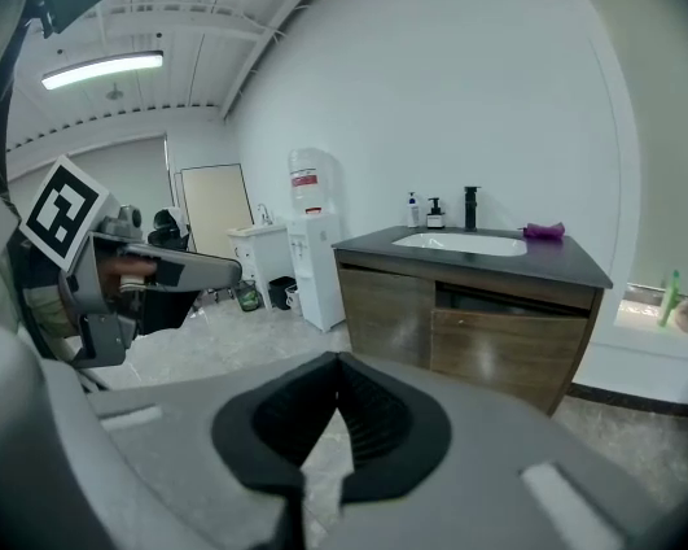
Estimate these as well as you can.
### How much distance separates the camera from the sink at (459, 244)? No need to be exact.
65 cm.

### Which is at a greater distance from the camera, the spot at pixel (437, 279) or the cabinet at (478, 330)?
The spot at pixel (437, 279).

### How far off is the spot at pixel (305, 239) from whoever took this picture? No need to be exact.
123 cm.

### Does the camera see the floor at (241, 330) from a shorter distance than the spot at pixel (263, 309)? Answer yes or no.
Yes.

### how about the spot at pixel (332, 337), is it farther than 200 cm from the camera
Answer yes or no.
No.

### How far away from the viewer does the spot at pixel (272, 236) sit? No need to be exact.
181 cm.

